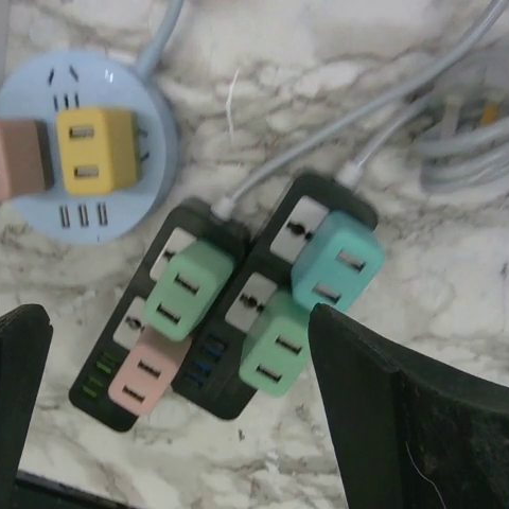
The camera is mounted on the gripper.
Prompt: If a crop box centered on the pink plug at (x=151, y=366) were slid until it was centered on the round blue socket, would it slide left or right?
Response: Left

Prompt: To centre the round blue socket in the photo, should the camera be panned right or left?
Response: Left

